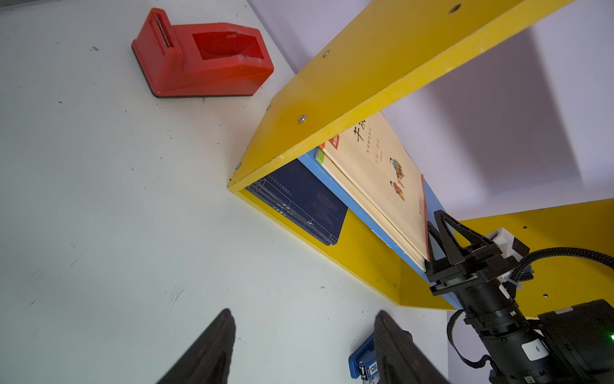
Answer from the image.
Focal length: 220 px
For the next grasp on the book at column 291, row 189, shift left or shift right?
left
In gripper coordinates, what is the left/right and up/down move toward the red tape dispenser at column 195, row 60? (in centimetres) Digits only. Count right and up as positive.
[-12.5, 10.7]
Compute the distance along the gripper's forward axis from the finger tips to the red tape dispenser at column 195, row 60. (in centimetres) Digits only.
22.4
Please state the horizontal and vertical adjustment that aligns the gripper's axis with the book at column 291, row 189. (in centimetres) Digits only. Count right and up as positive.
[-2.0, -5.5]
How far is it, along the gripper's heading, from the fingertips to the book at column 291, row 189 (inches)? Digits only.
9.5
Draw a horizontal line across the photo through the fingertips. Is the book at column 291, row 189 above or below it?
above
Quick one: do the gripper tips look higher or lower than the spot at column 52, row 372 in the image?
higher
